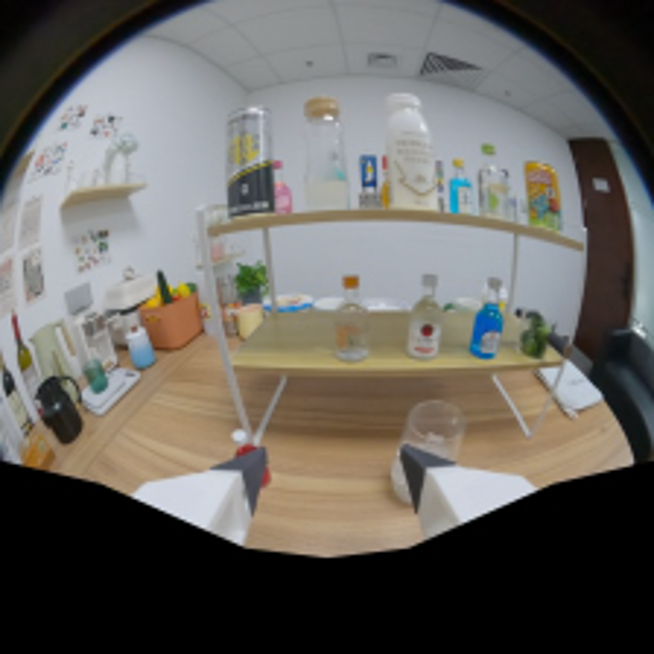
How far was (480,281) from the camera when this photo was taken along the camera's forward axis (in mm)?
1921

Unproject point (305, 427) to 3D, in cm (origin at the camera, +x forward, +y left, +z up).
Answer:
(41.1, 3.7, -16.9)

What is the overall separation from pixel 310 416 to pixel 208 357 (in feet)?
1.252

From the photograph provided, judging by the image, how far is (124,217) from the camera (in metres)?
0.725

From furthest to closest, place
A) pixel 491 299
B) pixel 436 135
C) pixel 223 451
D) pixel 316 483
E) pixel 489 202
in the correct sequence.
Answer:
pixel 436 135, pixel 223 451, pixel 316 483, pixel 491 299, pixel 489 202

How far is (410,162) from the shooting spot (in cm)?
20.1

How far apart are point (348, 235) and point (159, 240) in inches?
55.29

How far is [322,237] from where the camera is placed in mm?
1965

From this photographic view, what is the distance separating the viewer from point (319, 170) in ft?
0.723

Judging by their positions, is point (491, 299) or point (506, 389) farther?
point (506, 389)

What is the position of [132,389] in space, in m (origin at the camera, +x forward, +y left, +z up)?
(0.502, 0.502, -0.158)

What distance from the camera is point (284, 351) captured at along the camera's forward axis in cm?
33.1

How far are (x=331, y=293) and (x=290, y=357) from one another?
6.095ft

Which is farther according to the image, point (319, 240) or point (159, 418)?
point (319, 240)

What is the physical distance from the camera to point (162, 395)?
490 millimetres

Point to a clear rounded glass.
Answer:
(433, 430)

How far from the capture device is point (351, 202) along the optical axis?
71.96 inches
